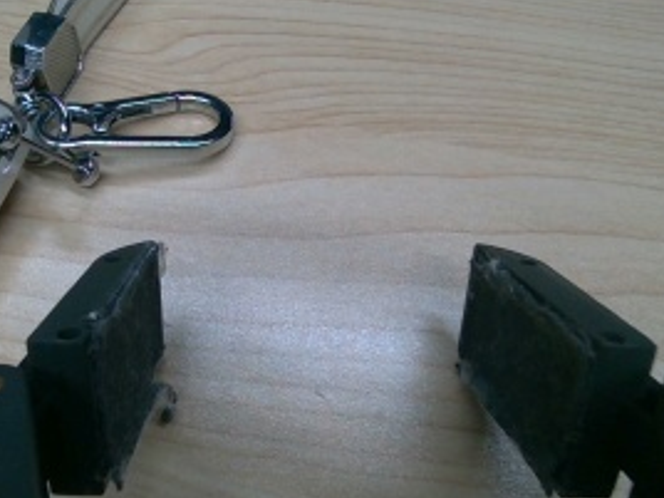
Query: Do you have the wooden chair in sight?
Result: Nope.
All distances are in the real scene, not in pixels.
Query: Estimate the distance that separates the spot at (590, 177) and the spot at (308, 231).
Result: About 7.1 centimeters.
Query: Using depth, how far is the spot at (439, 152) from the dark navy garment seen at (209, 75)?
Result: No dark navy garment visible.
